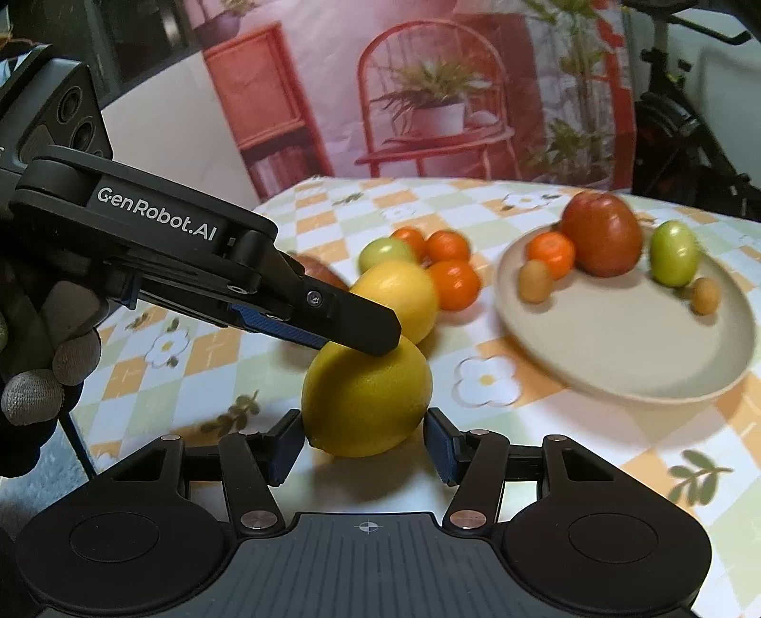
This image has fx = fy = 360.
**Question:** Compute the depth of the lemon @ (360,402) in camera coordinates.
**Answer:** 12.3 cm

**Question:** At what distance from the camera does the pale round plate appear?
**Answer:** 17.7 cm

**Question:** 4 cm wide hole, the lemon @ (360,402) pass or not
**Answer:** No

